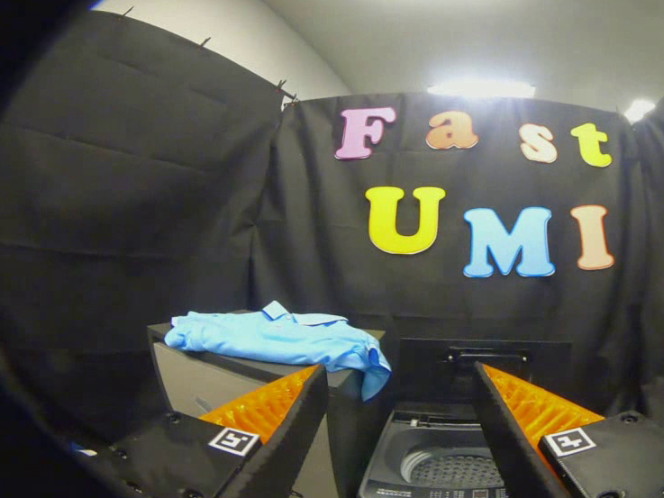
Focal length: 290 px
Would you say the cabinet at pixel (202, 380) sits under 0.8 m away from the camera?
Yes
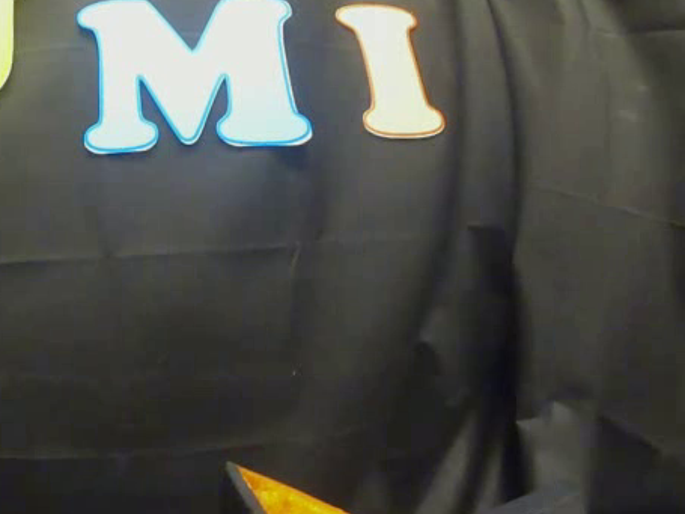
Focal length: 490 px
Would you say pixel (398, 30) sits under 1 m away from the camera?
Yes
